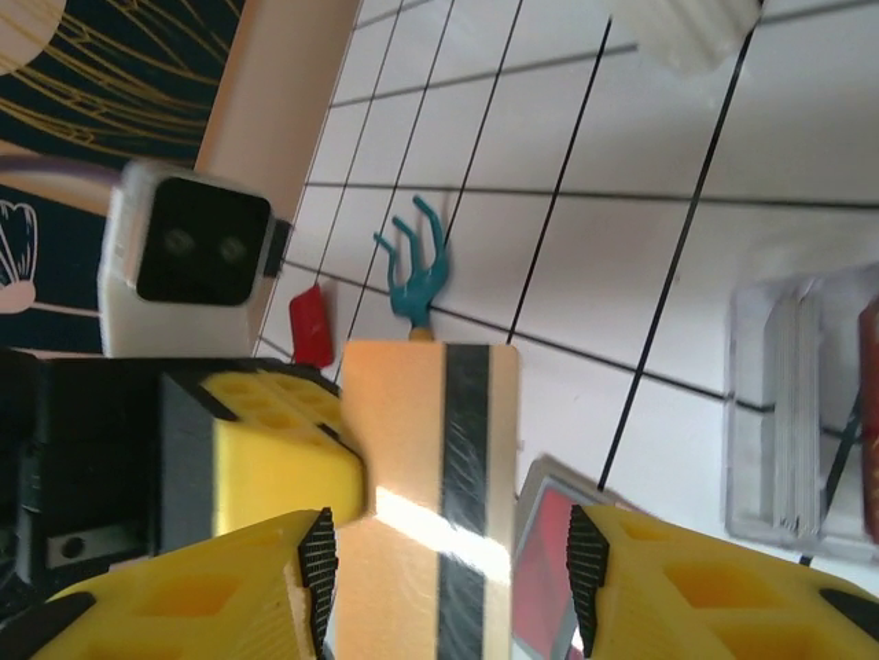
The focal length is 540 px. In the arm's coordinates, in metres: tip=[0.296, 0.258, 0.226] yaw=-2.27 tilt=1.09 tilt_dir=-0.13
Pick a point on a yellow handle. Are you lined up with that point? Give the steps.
Yellow handle: pixel (422, 330)
Where the gripper would land, going straight down: (525, 537)
Offset right in the picture ≈ -0.227 m
Offset up in the picture ≈ 0.162 m
Picture right, in the arm's axes = (cos(yaw), sin(yaw)) = (cos(-2.27), sin(-2.27)) = (-0.644, -0.765)
Picture up, in the arm's axes = (-sin(yaw), cos(yaw)) = (0.765, -0.644)
Move = offset right × picture right + offset up × picture up = -0.227 × (-0.644, -0.765) + 0.162 × (0.765, -0.644) = (0.270, 0.069) m
New position = tip + move = (0.296, 0.258) + (0.270, 0.069) = (0.566, 0.327) m
Length of the move = √(0.270² + 0.069²) = 0.279 m
Lined up (within 0.02 m)? 0.279 ≥ 0.02, so no
